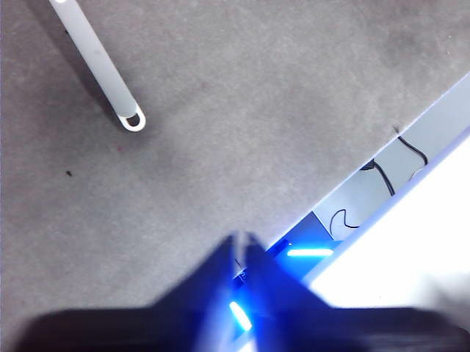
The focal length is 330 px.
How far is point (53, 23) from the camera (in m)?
0.29
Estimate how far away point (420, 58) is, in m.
0.38
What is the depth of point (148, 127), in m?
0.29
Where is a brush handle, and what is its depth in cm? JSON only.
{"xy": [100, 70], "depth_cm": 27.2}
